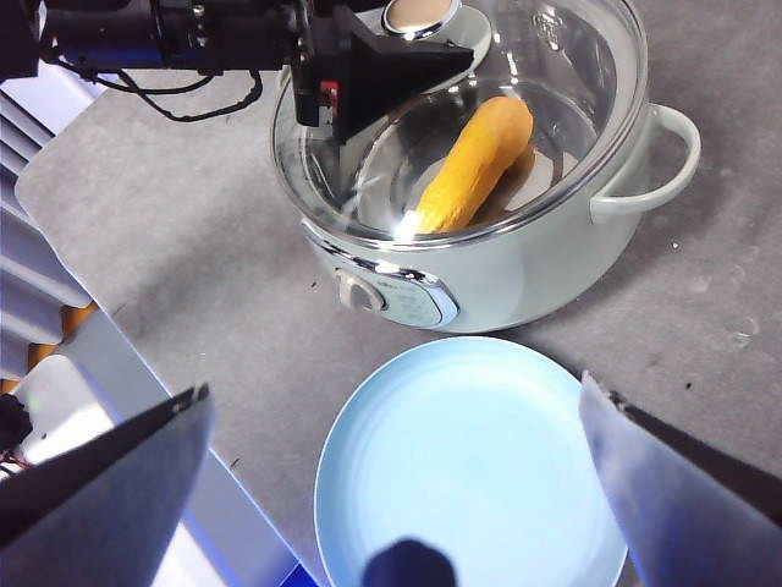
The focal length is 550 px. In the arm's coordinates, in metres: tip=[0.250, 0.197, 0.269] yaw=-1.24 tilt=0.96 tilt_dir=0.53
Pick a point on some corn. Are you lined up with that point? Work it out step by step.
Corn: pixel (475, 165)
Where the gripper would land if lowered vertically: (507, 543)
Offset right in the image ≈ 0.011 m, ignoring height (the point only appears left of the landing spot because of the viewpoint)
Offset up in the image ≈ 0.226 m
Image right, in the arm's axes = (cos(yaw), sin(yaw)) = (cos(-1.24), sin(-1.24)) = (0.325, -0.946)
Image up, in the arm's axes = (-sin(yaw), cos(yaw)) = (0.946, 0.325)
Move = offset right × image right + offset up × image up = 0.011 × (0.325, -0.946) + 0.226 × (0.946, 0.325) = (0.217, 0.063) m
Target = tip + move = (0.250, 0.197) + (0.217, 0.063) = (0.467, 0.260) m
Length of the move = √(0.217² + 0.063²) = 0.226 m
Lined up (within 0.02 m)? 0.226 ≥ 0.02, so no
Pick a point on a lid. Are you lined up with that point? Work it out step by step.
Lid: pixel (538, 73)
Where the gripper would land if lowered vertically: (507, 543)
Offset right in the image ≈ 0.062 m
Offset up in the image ≈ 0.313 m
Image right, in the arm's axes = (cos(yaw), sin(yaw)) = (cos(-1.24), sin(-1.24)) = (0.325, -0.946)
Image up, in the arm's axes = (-sin(yaw), cos(yaw)) = (0.946, 0.325)
Move = offset right × image right + offset up × image up = 0.062 × (0.325, -0.946) + 0.313 × (0.946, 0.325) = (0.316, 0.043) m
Target = tip + move = (0.250, 0.197) + (0.316, 0.043) = (0.566, 0.240) m
Length of the move = √(0.316² + 0.043²) = 0.319 m
Lined up (within 0.02 m)? 0.319 ≥ 0.02, so no
